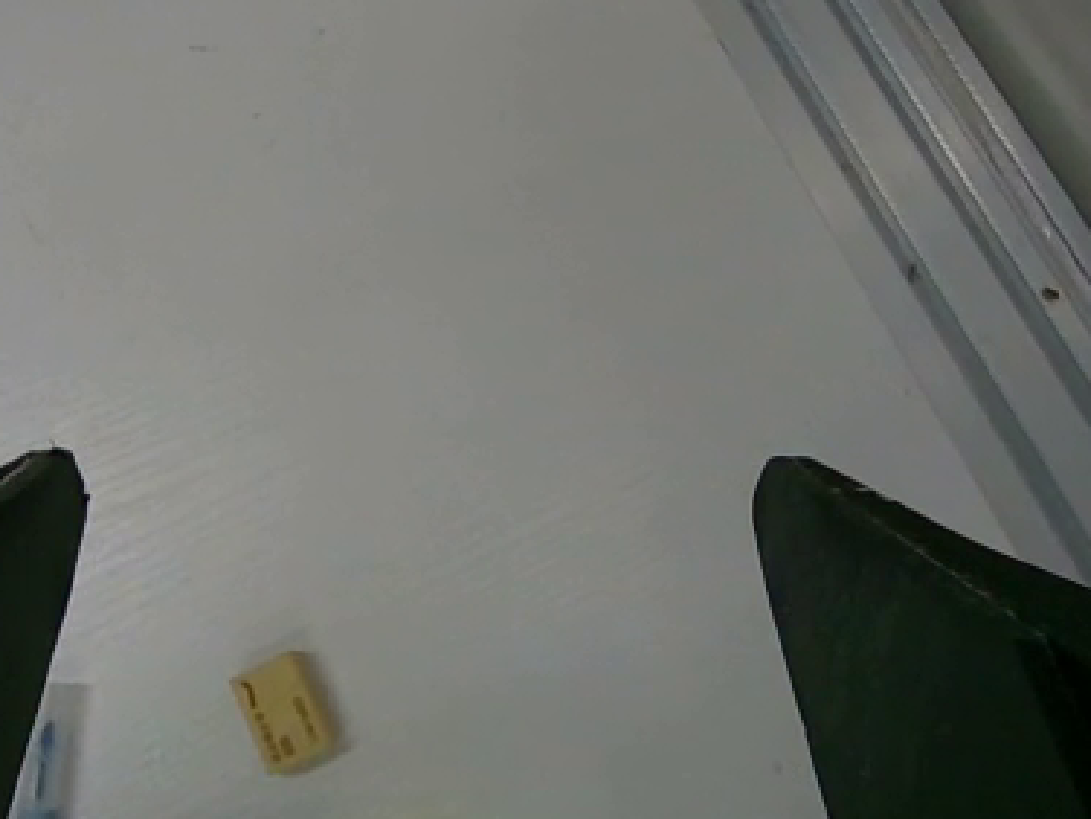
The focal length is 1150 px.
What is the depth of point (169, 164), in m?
0.421
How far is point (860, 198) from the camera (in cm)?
42.1
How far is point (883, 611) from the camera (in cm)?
10.7
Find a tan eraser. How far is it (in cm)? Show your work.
Position in the image: (282, 701)
Endpoints: (265, 662), (309, 766)
Size in pixels = √((309 − 265)² + (766 − 662)²) = 113 px
Real size ≈ 3.4 cm
Distance from the camera = focal length × real size ÷ size in pixels = 1150 × 3.4 ÷ 113 = 34.6 cm
